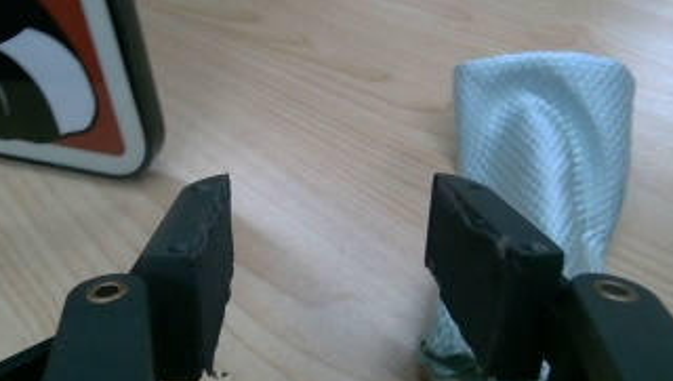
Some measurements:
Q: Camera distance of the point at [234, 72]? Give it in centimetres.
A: approximately 22.5 centimetres
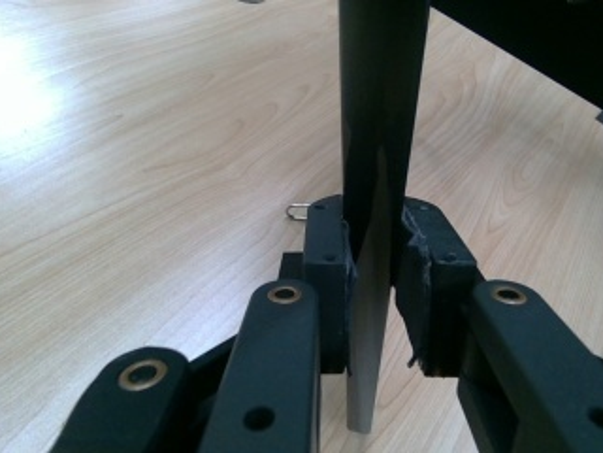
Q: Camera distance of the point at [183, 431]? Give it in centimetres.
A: approximately 5.9 centimetres
